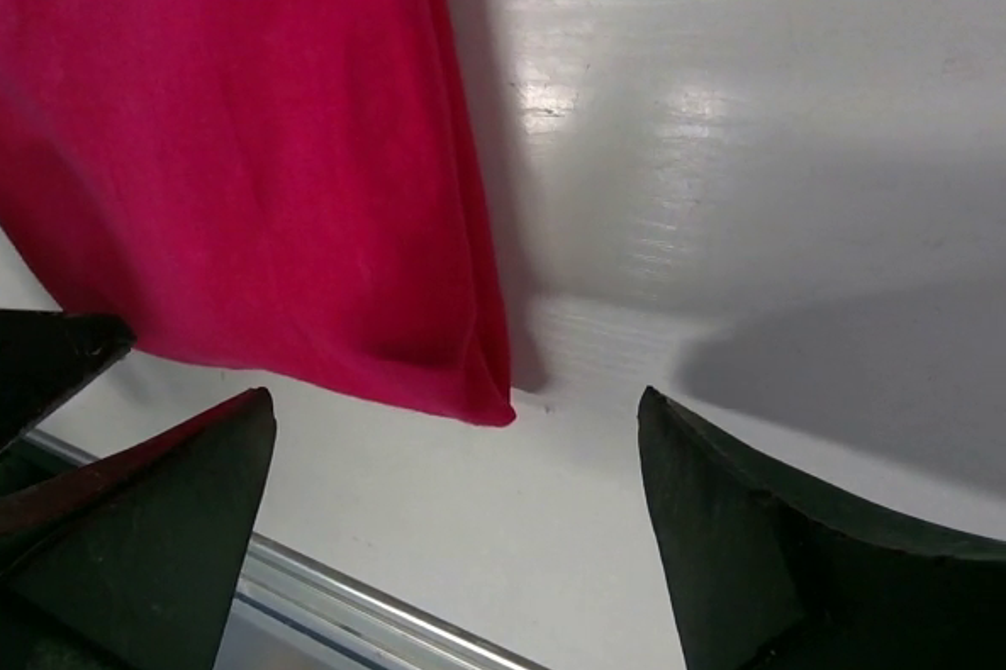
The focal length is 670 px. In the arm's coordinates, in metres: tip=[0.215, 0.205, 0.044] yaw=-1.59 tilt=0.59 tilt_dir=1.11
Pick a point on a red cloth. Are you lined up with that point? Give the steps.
Red cloth: pixel (209, 114)
Where the gripper would land: (490, 366)
Offset right in the image ≈ -0.069 m
Offset up in the image ≈ 0.052 m
Image right, in the arm's axes = (cos(yaw), sin(yaw)) = (cos(-1.59), sin(-1.59)) = (-0.019, -1.000)
Image up, in the arm's axes = (-sin(yaw), cos(yaw)) = (1.000, -0.019)
Move = offset right · image right + offset up · image up = -0.069 · (-0.019, -1.000) + 0.052 · (1.000, -0.019) = (0.053, 0.068) m
New position = tip + move = (0.215, 0.205) + (0.053, 0.068) = (0.268, 0.273) m
Length of the move = √(0.053² + 0.068²) = 0.086 m
Lined up (within 0.02 m)? 0.086 ≥ 0.02, so no
